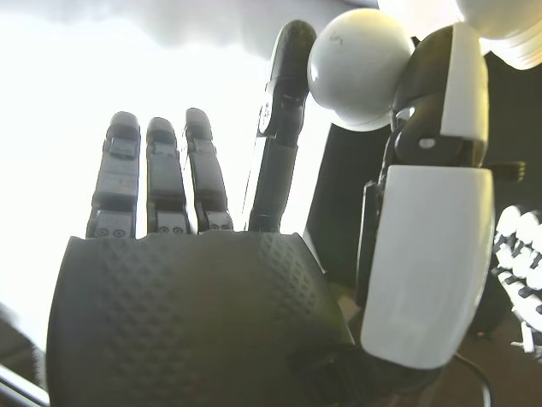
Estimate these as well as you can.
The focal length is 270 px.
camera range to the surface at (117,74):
0.31 m
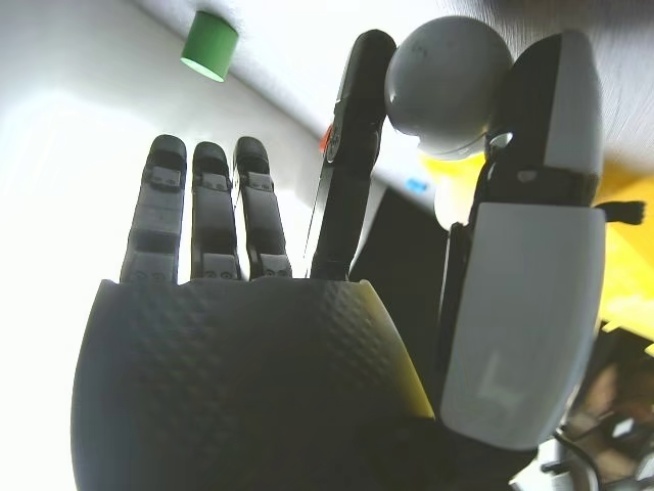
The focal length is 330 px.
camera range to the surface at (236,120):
0.39 m
